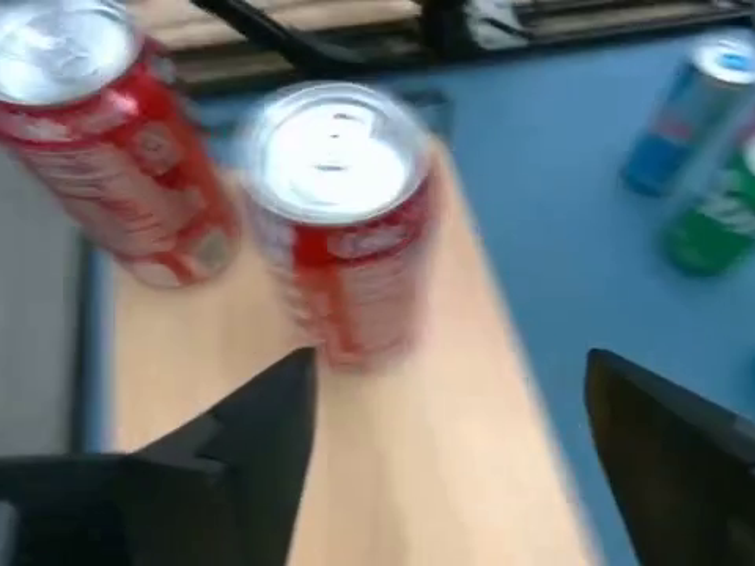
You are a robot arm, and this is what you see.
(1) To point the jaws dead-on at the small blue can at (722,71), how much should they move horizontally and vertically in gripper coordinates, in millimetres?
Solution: 219 millimetres to the right, 74 millimetres up.
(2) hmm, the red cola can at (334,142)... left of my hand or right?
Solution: Left.
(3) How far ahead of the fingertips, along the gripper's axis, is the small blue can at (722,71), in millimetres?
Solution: 306 millimetres.
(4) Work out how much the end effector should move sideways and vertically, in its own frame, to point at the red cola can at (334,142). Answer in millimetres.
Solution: 33 millimetres to the left, 43 millimetres up.
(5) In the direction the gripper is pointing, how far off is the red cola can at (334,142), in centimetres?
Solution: 6.4 centimetres.
